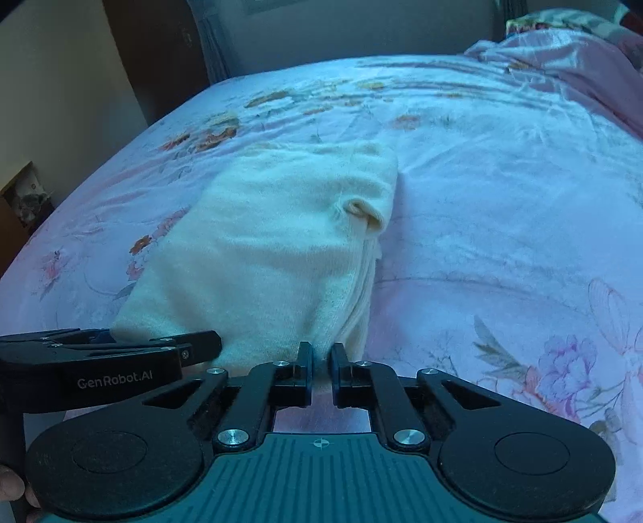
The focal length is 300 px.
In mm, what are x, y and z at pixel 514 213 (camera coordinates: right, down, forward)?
(176, -59, 228)

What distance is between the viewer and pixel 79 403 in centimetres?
8.3

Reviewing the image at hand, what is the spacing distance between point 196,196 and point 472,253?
33.4cm

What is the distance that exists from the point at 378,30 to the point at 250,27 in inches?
33.37

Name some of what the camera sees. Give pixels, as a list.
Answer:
- dark cabinet (24, 200)

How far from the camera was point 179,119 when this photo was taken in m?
0.783

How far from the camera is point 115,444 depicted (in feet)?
0.148

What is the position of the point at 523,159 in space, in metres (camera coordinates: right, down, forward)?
(0.246, -0.144, 0.284)

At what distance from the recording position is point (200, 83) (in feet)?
5.799

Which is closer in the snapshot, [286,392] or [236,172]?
[286,392]

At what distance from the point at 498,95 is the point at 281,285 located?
597 mm

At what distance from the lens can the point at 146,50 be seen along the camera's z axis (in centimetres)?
158.2

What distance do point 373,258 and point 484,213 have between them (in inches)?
4.70

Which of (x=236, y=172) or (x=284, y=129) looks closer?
(x=236, y=172)

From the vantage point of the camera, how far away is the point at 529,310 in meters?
0.169

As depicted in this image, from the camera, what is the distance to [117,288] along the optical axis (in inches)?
10.53

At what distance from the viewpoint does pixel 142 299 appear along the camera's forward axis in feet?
0.625

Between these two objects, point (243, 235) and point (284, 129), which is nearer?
point (243, 235)
